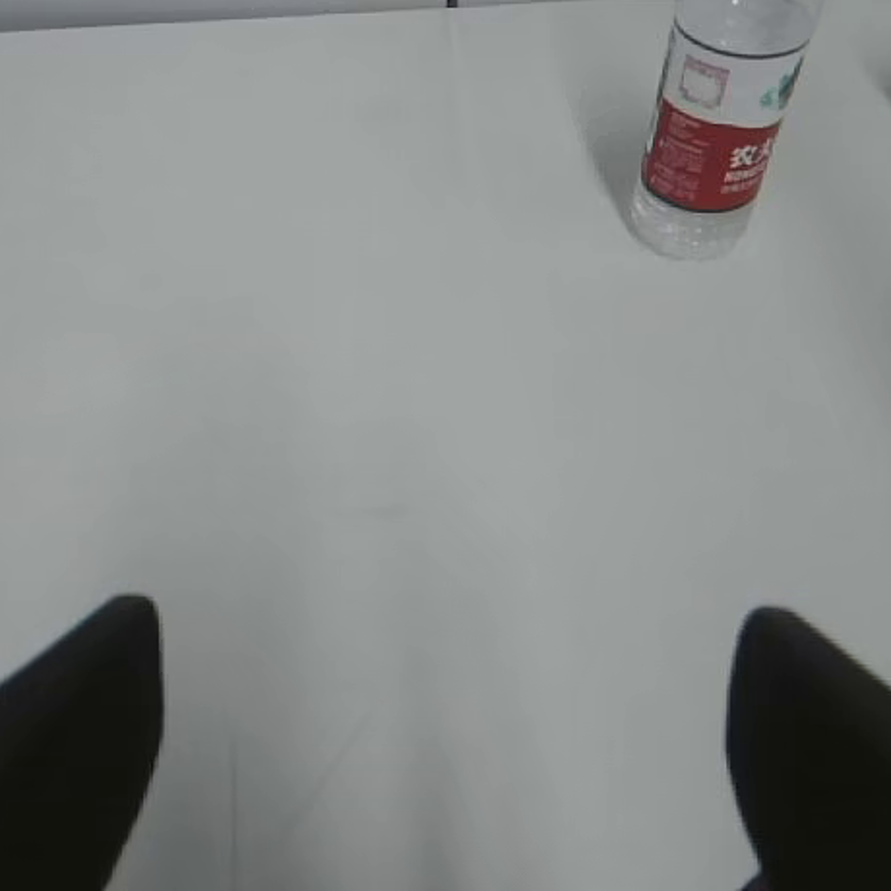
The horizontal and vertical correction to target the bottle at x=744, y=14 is 118 millimetres to the right and 77 millimetres up.
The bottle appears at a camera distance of 384 millimetres.
